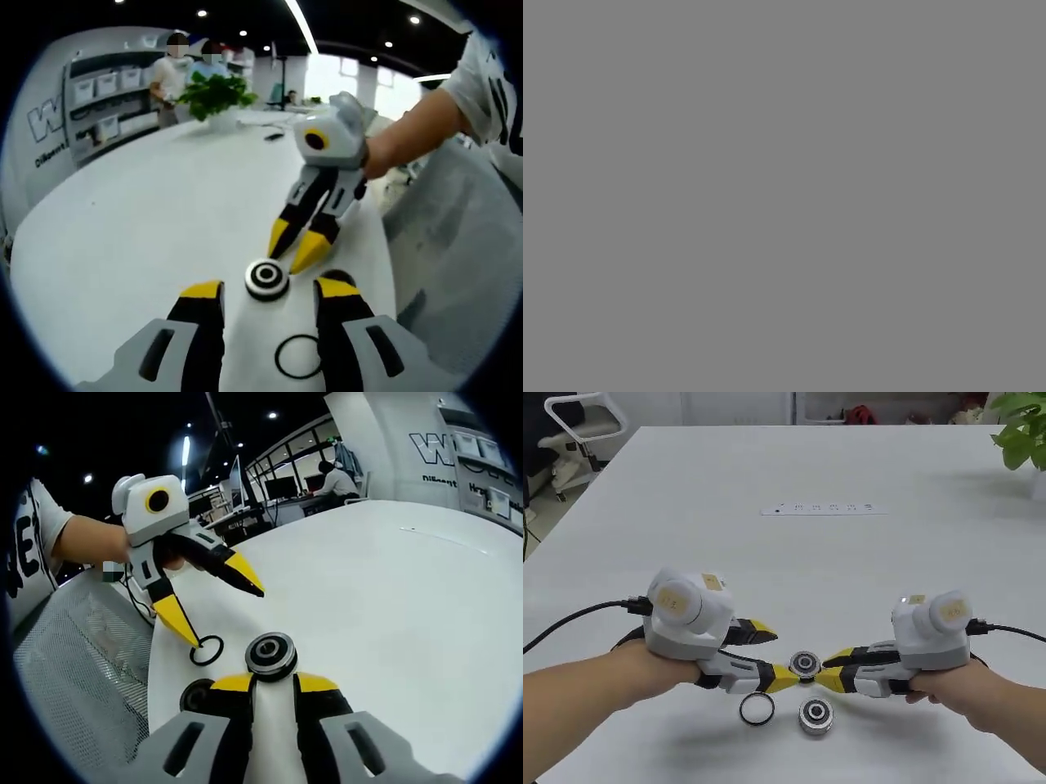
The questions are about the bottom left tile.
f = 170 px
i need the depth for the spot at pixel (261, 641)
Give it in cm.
14.4
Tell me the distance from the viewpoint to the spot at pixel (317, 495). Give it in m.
1.734
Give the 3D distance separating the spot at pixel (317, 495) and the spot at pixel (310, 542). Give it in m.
1.742
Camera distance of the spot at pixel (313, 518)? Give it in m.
0.655
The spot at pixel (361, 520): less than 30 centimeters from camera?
no
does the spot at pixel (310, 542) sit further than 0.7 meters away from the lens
no
